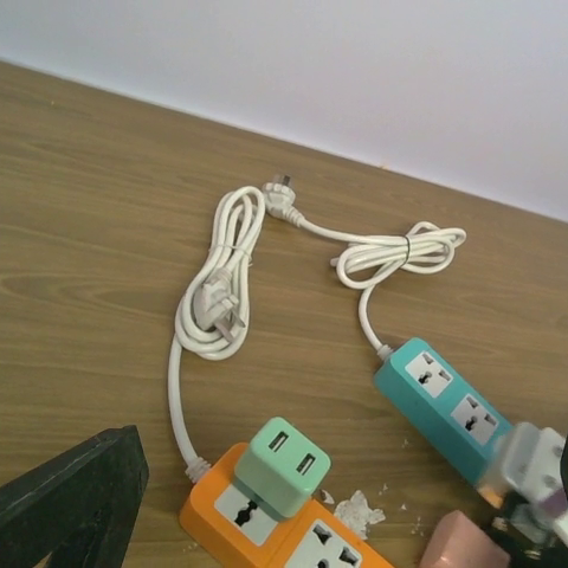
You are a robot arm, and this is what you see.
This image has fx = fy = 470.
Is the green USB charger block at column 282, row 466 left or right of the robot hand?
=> Left
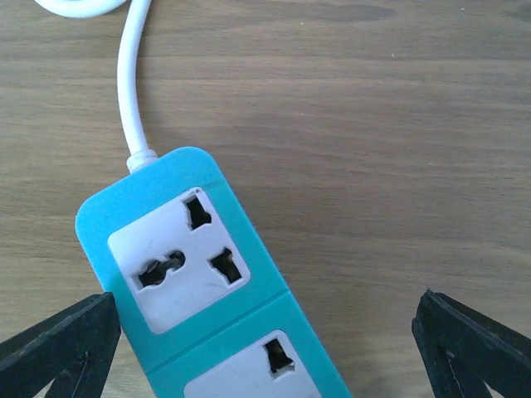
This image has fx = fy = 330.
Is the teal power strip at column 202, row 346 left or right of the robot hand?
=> Left
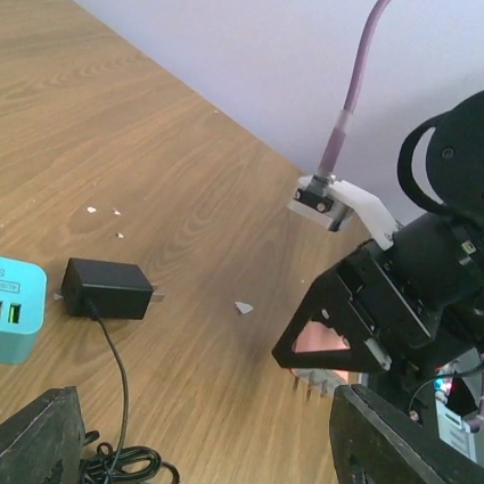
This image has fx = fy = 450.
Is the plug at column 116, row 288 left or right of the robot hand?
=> Left
